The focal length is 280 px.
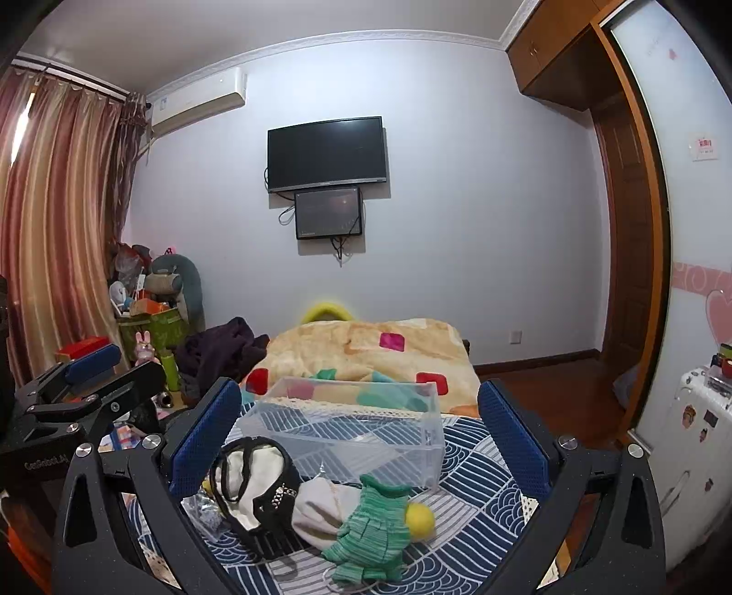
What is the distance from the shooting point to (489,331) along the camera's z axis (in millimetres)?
1744

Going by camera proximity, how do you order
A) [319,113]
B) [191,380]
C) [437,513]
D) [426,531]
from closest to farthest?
[426,531] → [437,513] → [191,380] → [319,113]

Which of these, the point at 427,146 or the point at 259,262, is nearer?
the point at 427,146

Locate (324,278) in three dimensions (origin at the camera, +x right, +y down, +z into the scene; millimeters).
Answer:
(-207, -161, 1744)

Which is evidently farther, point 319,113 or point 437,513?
point 319,113

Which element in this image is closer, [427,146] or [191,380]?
[191,380]

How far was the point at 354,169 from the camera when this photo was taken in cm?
153.2

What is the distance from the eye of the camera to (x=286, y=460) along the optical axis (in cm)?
27.3

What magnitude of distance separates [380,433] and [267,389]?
50.0 cm

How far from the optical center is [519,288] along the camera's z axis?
1.67 metres

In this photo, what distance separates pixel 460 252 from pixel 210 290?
1698mm

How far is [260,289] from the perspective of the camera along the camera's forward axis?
178.2cm

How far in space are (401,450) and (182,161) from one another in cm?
229.0

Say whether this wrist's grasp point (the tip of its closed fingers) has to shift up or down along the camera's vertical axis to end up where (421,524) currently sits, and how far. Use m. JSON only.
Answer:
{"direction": "down", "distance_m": 0.170}

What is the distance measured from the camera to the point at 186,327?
5.442ft

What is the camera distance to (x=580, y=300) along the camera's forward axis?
1648mm

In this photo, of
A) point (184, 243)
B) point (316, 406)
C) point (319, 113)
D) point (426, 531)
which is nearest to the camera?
point (426, 531)

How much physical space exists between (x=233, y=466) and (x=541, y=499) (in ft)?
0.99

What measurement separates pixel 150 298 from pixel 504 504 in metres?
2.08

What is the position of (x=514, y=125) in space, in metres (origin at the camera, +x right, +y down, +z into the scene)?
(1.086, -1.239, 1.441)

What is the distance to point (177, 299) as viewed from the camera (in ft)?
5.37

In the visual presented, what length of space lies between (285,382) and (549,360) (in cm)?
205.2

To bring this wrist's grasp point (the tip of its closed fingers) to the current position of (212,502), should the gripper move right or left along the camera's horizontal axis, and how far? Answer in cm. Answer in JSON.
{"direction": "left", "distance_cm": 16.6}

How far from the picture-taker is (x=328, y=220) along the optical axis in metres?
1.60

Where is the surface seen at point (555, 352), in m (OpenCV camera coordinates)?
(1.500, 0.360, 1.745)

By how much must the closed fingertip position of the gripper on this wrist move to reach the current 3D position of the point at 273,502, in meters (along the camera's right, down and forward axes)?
(-0.081, 0.150, 0.082)

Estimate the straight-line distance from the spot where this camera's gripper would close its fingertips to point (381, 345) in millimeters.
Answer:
797
